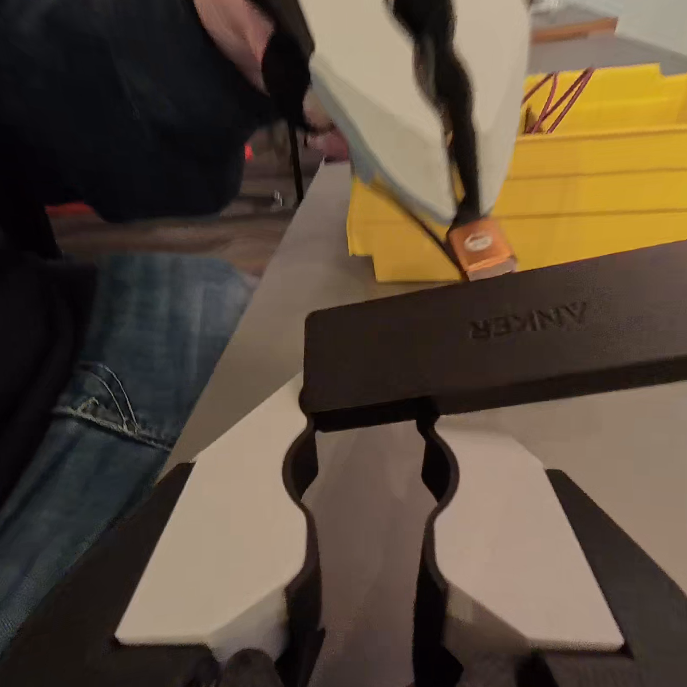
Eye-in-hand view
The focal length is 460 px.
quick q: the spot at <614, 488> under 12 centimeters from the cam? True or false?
False.
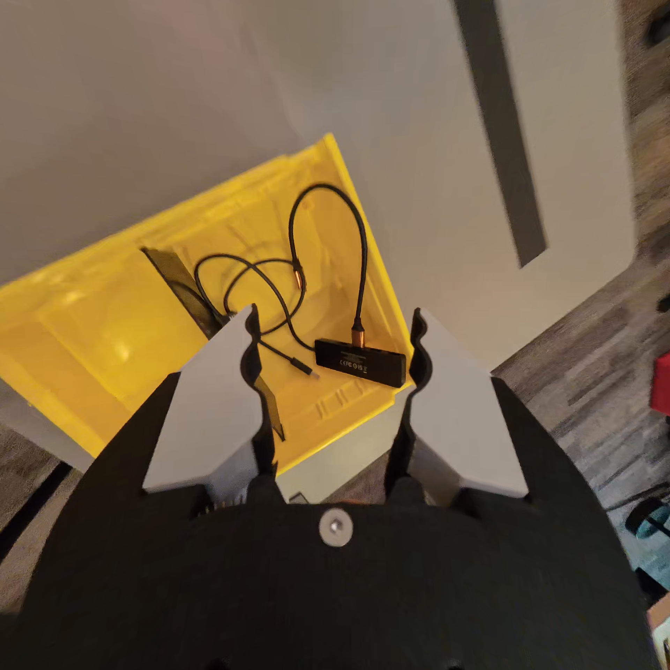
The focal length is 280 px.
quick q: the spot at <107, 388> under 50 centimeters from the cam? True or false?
True.
